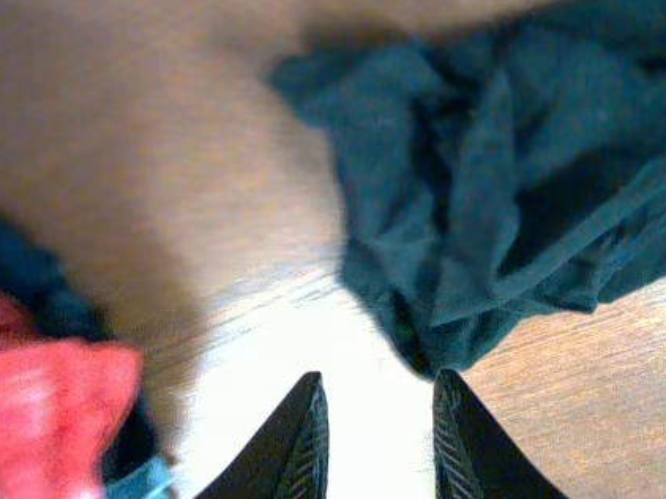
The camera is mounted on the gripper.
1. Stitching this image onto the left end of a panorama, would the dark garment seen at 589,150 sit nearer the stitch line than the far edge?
Yes
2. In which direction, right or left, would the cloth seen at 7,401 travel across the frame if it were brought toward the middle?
Right
